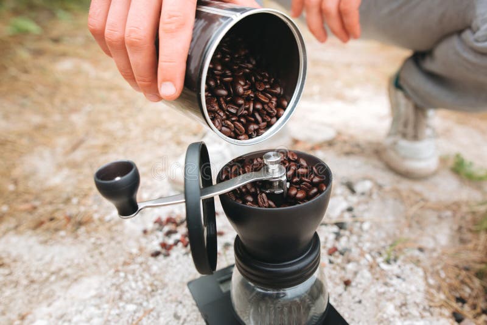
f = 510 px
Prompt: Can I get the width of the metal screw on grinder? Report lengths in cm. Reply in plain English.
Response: It measures about 1.8 cm.

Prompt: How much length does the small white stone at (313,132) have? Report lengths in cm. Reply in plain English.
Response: I'd say 7.4 cm.

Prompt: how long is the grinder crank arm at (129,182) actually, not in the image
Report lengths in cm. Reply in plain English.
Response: It's about 14.6 cm long.

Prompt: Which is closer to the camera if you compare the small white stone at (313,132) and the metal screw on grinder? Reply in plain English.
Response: The metal screw on grinder is closer to the camera.

